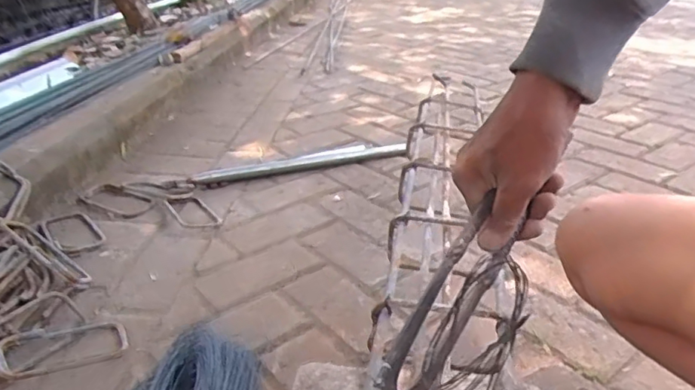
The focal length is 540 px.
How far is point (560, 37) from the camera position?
363 millimetres

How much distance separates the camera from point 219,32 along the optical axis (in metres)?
1.86

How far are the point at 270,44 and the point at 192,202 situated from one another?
1.27 m

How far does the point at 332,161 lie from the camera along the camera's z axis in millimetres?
1181

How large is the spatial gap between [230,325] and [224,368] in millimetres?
116

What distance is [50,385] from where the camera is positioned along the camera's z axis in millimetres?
616

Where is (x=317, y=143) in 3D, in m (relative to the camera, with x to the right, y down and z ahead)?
(-0.072, -0.125, 1.299)

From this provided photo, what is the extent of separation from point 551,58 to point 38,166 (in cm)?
87.2

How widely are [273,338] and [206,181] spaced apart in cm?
44.1

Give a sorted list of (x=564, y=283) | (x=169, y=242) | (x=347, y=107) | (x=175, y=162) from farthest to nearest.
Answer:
(x=347, y=107) → (x=175, y=162) → (x=169, y=242) → (x=564, y=283)

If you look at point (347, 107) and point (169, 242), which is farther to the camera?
point (347, 107)

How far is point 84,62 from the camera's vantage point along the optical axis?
155.3 cm

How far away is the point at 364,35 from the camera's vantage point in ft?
8.01

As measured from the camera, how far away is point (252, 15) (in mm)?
2148

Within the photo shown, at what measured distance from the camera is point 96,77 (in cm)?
123.5

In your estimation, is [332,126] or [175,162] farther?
[332,126]

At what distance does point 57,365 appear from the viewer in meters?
0.63

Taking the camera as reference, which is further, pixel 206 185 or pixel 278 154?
pixel 278 154

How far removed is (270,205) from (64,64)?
751 mm

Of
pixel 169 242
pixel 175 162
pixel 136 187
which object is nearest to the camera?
pixel 169 242

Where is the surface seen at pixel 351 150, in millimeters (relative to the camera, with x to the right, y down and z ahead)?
(9, -102, 1220)

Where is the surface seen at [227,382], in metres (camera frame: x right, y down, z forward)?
(-0.135, 0.211, 0.605)

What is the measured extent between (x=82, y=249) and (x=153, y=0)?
1.54 meters
